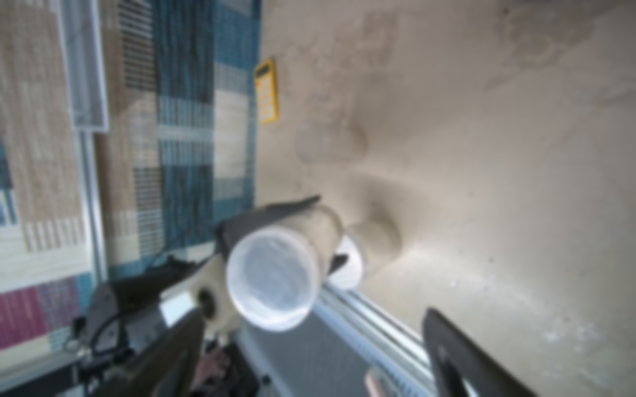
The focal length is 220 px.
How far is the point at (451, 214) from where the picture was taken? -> The point at (451, 214) has a depth from the camera of 12.9 in.
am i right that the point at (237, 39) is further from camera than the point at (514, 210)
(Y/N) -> Y.
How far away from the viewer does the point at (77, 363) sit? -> The distance between the camera and the point at (77, 363) comes out to 12.3 in.
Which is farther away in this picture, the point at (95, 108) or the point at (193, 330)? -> Of the point at (95, 108) and the point at (193, 330), the more distant from the viewpoint is the point at (95, 108).
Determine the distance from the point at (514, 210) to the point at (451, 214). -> The vector from the point at (514, 210) to the point at (451, 214) has a length of 2.7 in.
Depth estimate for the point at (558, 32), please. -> The point at (558, 32) has a depth from the camera of 9.3 in.
